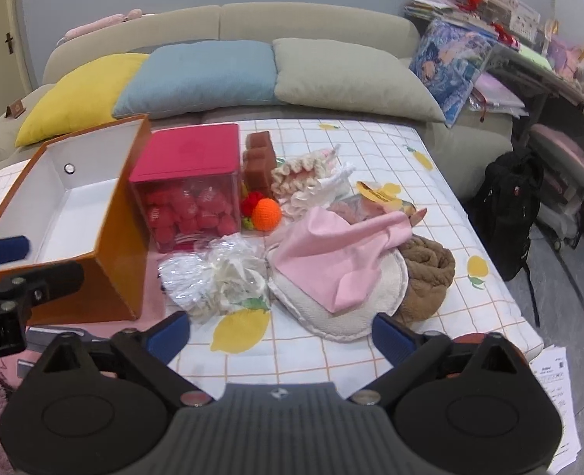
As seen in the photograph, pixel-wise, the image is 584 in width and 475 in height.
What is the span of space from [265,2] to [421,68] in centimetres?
79.6

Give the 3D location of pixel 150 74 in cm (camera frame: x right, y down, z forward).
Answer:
(-36.6, -43.3, 60.8)

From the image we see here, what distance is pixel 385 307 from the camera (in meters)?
0.278

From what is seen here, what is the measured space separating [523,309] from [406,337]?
1.038 m

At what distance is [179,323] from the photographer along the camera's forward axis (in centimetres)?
11.3

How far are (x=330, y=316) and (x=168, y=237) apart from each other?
0.708ft

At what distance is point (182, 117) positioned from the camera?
2.144 ft

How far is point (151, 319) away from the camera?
289mm

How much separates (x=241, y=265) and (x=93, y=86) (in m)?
0.745

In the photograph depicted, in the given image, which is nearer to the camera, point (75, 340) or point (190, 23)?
point (75, 340)

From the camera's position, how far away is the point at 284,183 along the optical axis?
38.6 centimetres

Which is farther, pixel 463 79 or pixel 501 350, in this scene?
pixel 463 79

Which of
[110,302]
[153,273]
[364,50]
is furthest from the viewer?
[364,50]

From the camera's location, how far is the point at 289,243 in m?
0.306

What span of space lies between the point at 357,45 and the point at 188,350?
0.984 meters

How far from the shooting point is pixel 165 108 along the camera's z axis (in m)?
0.600

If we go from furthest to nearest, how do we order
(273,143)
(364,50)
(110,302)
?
(364,50), (273,143), (110,302)

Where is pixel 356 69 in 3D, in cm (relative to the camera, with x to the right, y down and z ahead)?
(16.8, -42.5, 63.5)

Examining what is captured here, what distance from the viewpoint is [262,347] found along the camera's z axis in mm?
277

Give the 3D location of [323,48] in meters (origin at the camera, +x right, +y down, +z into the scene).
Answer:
(0.097, -0.560, 0.725)

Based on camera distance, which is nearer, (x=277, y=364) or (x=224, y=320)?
(x=277, y=364)

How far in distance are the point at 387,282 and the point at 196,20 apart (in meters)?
1.341

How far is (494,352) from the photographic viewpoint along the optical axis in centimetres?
6.9
